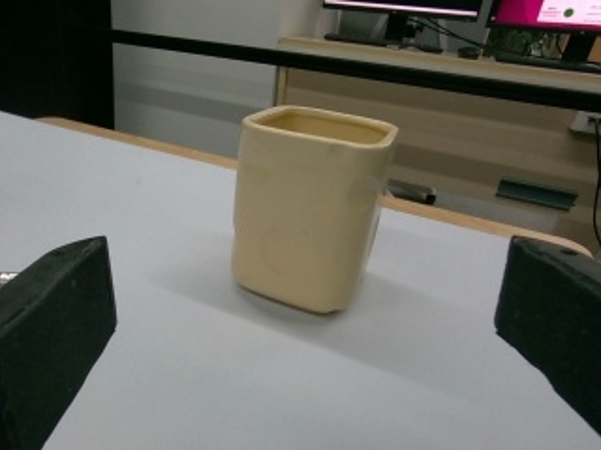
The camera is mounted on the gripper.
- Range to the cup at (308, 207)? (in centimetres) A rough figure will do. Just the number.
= 22
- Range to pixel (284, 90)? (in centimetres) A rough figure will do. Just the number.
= 150
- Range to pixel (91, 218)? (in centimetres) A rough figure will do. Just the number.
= 32
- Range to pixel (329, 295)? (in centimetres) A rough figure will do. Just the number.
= 24
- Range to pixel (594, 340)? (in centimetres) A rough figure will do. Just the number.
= 7
